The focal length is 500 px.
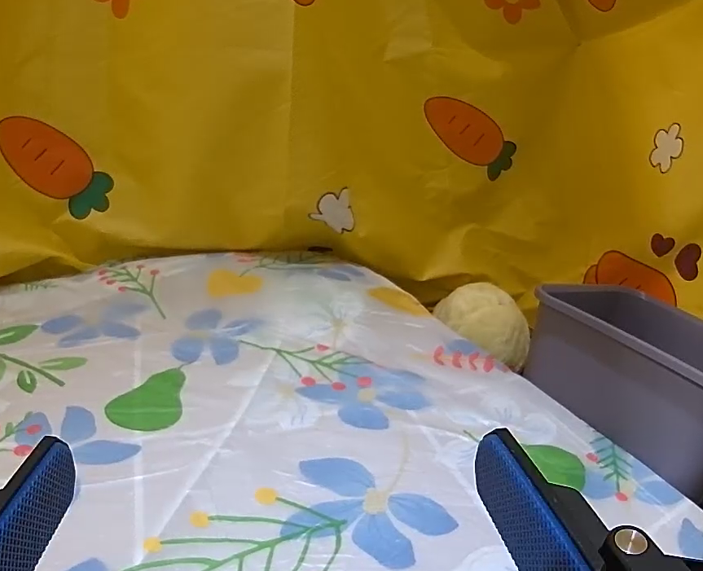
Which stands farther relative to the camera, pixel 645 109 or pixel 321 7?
pixel 645 109

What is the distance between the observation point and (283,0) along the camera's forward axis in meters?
0.438

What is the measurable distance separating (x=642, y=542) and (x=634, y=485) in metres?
0.298

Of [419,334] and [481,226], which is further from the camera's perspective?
[481,226]

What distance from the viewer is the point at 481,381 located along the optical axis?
42.6cm

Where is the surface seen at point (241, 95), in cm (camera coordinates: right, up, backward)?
(-10.9, 19.8, -48.1)

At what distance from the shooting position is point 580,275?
69.3 cm

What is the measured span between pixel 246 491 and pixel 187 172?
37.3 cm

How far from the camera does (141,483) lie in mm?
264

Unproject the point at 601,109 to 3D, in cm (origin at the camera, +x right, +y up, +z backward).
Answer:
(38.2, 26.0, -64.4)

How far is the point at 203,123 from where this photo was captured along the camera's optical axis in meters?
0.494

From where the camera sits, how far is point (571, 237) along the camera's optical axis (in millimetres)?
718

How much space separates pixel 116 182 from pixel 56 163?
0.255 feet

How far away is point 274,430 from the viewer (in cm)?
33.3

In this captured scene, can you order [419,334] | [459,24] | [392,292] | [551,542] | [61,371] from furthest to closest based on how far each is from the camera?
[459,24] > [392,292] > [419,334] > [61,371] > [551,542]

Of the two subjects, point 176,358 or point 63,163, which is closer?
point 176,358

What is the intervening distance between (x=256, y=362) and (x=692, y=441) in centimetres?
36.2

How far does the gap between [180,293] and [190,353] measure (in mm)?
107

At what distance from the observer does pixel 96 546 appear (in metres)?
0.210

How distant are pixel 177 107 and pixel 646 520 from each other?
1.859 feet

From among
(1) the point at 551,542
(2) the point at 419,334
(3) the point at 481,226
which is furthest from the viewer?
(3) the point at 481,226

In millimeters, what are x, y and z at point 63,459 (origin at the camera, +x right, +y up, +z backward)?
(-63, -39, -92)

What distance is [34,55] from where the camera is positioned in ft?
1.417
